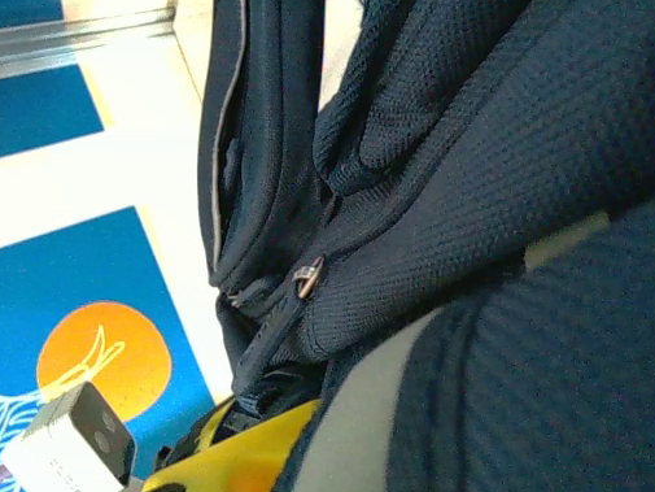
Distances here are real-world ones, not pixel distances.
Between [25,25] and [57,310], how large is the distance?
36.1 cm

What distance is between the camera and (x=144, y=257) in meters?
0.704

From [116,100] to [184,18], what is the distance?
0.493ft

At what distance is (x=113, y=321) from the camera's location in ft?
2.233

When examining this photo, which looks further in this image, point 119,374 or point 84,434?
point 119,374

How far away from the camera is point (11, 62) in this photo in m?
0.654

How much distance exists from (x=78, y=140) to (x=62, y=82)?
0.081 m

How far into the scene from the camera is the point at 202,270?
0.735 meters

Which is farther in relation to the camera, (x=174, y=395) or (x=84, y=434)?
(x=174, y=395)

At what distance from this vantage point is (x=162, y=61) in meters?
0.737

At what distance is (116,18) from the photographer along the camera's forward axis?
69.5cm

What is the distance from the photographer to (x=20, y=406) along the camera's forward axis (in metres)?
0.629

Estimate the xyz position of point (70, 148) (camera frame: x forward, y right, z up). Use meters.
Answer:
(0.680, -0.340, 0.129)

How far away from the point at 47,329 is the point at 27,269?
0.079m

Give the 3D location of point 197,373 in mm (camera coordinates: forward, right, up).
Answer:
(717, -181, -178)

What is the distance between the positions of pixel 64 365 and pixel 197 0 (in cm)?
47.9

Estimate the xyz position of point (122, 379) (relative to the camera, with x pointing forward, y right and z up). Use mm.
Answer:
(678, -271, -177)

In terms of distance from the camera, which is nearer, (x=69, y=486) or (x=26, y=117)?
(x=69, y=486)

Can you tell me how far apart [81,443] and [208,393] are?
0.536m

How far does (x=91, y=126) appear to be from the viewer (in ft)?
2.271

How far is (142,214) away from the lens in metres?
0.708
